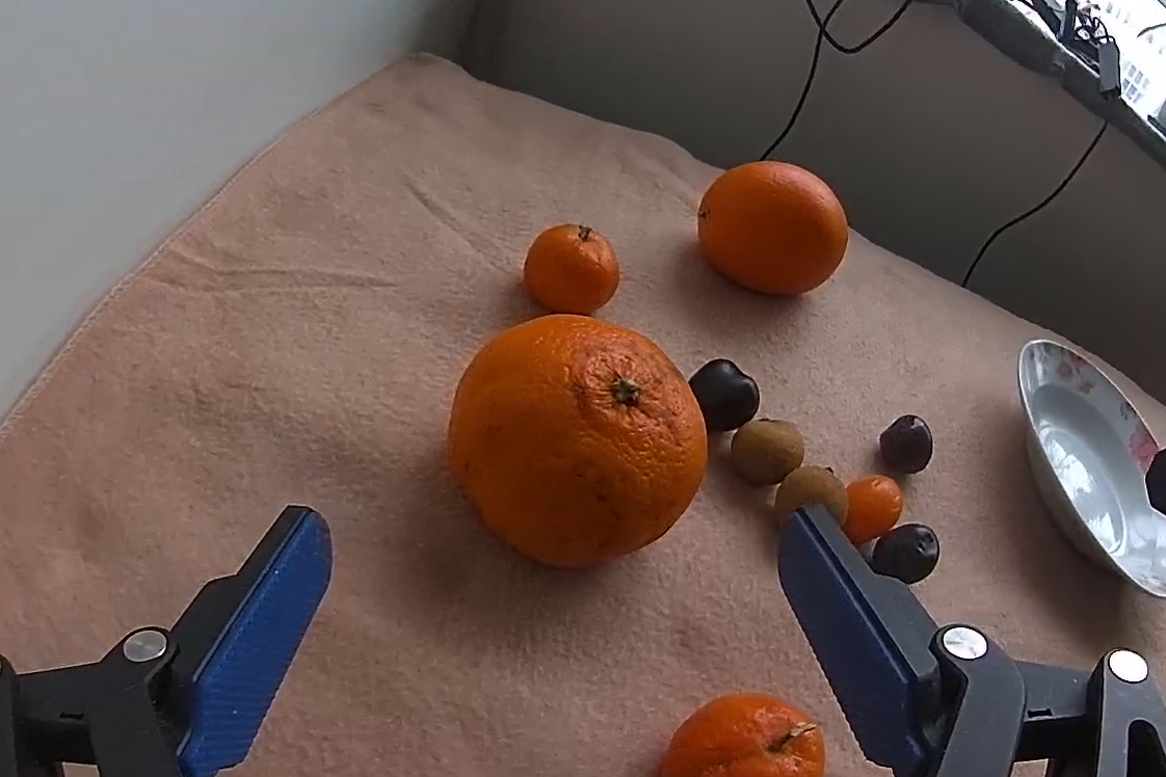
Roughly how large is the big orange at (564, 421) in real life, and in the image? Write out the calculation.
Real size ≈ 6.7 cm
Opposite edges: (504, 331), (646, 544)
Size in pixels = √((646 - 504)² + (544 - 331)²) = 256 px
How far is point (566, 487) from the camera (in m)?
0.149
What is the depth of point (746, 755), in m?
0.120
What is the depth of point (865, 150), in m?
0.469
